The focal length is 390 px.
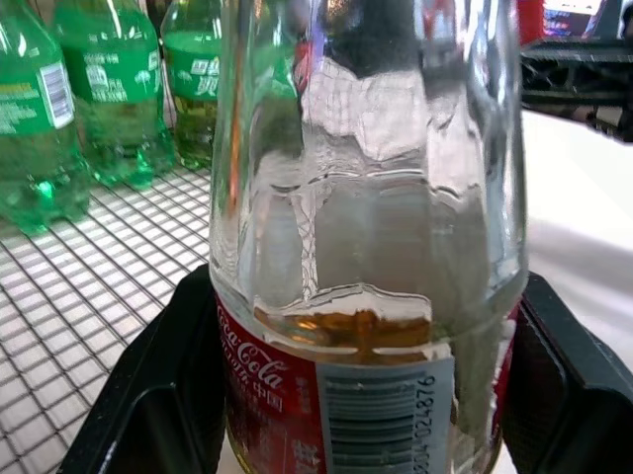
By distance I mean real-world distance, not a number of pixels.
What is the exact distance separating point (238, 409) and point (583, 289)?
238 millimetres

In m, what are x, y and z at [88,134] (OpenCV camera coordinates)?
(-0.157, -0.071, 0.267)

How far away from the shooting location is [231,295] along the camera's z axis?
0.197 feet

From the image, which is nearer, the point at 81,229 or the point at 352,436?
the point at 352,436

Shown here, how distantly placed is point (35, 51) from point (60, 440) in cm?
18.6

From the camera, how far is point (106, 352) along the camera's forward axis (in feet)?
0.580

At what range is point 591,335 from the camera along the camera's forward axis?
6.1cm

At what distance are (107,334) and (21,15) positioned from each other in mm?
167

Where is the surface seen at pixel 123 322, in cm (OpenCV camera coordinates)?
(-9.5, 4.2, 19.2)

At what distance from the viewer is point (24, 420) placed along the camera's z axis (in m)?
0.148

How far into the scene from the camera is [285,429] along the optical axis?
0.060 m

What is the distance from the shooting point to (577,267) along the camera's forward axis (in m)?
0.250

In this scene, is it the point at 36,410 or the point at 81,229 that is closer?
the point at 36,410

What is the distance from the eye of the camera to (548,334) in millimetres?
62

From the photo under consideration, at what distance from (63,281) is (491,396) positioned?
225 mm

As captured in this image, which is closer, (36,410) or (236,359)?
(236,359)

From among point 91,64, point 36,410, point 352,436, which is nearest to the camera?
point 352,436

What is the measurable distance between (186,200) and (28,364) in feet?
0.503

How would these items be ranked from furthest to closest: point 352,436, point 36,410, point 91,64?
point 91,64 > point 36,410 > point 352,436

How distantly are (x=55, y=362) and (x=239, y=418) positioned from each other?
0.147 meters

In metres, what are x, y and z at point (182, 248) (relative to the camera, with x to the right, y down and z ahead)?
(-0.084, 0.007, 0.246)

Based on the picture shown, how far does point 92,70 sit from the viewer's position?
238 millimetres

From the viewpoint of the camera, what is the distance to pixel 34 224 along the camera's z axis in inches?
9.53
